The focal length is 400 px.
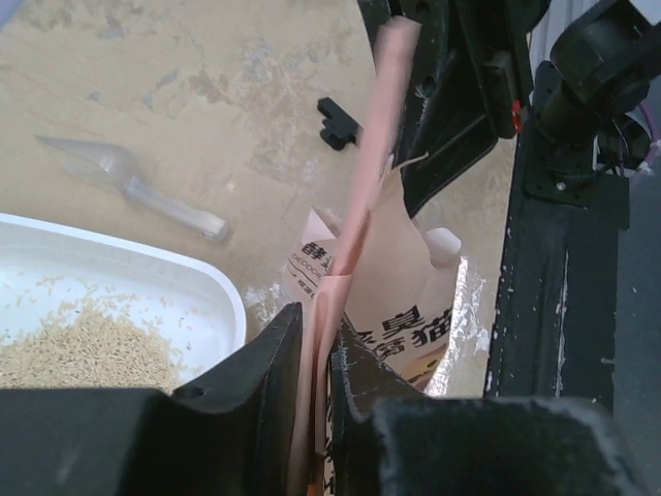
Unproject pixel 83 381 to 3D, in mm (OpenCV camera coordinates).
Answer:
(-235, 120, 368)

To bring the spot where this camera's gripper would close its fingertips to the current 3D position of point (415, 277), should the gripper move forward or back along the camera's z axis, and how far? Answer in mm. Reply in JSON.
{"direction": "forward", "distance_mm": 27}

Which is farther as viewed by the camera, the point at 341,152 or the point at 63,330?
the point at 341,152

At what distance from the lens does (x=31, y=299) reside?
0.405m

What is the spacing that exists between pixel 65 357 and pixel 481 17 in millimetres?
431

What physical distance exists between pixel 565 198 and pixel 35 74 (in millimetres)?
670

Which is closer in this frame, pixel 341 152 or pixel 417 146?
pixel 417 146

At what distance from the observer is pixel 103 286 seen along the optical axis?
0.410 metres

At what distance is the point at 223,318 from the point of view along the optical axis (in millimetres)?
389

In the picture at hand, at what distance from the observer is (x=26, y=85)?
51.4 centimetres

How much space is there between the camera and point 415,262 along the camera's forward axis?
0.172 meters

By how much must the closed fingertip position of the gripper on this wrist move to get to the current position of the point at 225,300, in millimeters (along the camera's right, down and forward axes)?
(-85, 16, 188)

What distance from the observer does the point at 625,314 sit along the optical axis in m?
0.389

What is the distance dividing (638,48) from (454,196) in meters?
0.199

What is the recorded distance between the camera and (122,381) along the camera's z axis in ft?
1.206

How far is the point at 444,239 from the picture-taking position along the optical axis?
0.631 feet

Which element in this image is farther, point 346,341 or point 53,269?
point 53,269

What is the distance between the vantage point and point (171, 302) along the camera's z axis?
401 millimetres

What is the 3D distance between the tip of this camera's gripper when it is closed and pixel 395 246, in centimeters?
4.3

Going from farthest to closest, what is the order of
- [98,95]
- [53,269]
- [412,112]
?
[98,95]
[53,269]
[412,112]

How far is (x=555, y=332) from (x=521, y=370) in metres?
0.052

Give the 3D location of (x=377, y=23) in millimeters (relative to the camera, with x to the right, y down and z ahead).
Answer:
(20, -111, 195)

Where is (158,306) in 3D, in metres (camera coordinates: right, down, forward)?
(-0.179, 0.055, 0.402)

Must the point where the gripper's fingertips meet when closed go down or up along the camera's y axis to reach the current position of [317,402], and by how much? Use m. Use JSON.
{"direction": "down", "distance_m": 0.023}

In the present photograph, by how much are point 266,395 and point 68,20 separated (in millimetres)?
695

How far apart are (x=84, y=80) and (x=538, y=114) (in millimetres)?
572

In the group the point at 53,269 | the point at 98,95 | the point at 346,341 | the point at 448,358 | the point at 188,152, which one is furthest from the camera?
the point at 98,95
